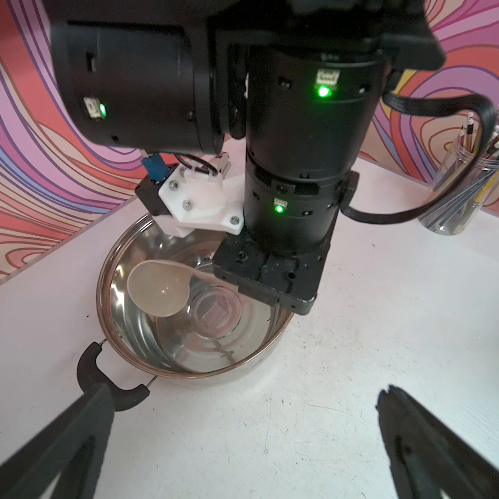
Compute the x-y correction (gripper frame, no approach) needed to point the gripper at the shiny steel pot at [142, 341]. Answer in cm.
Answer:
Left 13.6 cm; down 18.4 cm
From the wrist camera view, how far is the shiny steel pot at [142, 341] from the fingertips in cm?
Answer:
About 31.3 cm
